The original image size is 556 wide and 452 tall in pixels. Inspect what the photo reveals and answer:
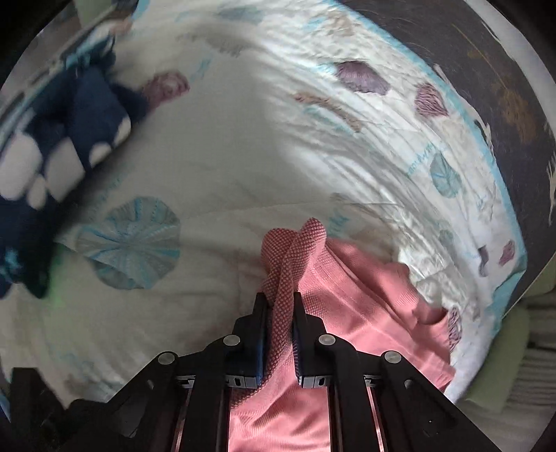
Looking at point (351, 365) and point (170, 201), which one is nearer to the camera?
point (351, 365)

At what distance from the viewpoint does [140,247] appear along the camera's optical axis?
14.0 cm

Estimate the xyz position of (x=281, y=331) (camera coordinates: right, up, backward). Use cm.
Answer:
(0.1, -4.2, -9.7)

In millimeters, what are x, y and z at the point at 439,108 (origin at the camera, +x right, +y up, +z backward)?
(337, 285, -286)

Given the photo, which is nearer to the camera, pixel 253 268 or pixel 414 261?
pixel 253 268

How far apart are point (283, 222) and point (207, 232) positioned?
59mm

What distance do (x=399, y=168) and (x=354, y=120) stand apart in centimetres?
11.8

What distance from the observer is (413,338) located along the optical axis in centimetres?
18.8

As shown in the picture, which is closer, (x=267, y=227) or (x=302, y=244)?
(x=302, y=244)

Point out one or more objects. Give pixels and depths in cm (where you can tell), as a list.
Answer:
- cloth [288, 278]: 11.0 cm
- dark blanket [487, 87]
- navy garment [63, 139]

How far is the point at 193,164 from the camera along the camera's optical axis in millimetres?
165

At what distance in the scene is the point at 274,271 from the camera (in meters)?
0.116

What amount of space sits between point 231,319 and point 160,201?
0.108 meters

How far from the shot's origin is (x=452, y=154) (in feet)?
1.024

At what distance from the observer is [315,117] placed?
8.78 inches

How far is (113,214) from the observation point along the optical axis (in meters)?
0.144

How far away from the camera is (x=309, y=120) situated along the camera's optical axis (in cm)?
21.5

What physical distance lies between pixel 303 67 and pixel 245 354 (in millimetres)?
396
